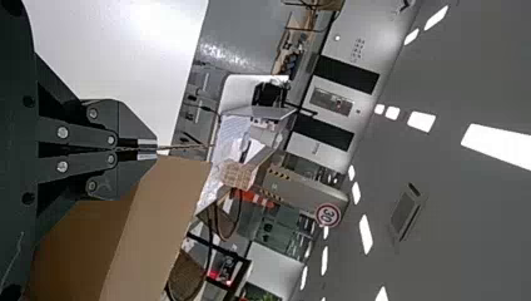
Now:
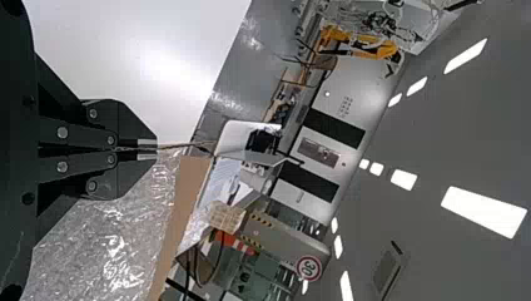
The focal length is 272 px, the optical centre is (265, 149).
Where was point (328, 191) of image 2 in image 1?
[344, 140]
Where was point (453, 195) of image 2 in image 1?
[475, 132]
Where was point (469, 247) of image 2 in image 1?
[489, 184]
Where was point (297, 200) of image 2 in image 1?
[313, 151]
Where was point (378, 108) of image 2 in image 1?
[393, 48]
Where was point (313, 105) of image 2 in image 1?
[323, 52]
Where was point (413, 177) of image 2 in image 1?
[432, 118]
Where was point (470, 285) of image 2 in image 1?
[489, 220]
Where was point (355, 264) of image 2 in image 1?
[373, 207]
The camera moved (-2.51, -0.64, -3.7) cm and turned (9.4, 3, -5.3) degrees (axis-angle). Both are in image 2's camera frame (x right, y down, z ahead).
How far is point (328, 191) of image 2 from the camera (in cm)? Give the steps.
Same point in image 1: (344, 140)
Lens distortion: small
Without the rotation = (344, 140) rotated by (-9.4, -3, 5.3) degrees = (328, 191)
Shift in x = 328 − 328 = 0 px, too small to triangulate
Estimated depth ≈ 1060.2 cm
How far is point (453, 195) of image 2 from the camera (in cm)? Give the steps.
Same point in image 1: (475, 132)
Lens distortion: small
Without the rotation = (475, 132) rotated by (-9.4, -3, 5.3) degrees = (453, 195)
Shift in x = 453 − 453 = 0 px, too small to triangulate
Estimated depth ≈ 312.3 cm
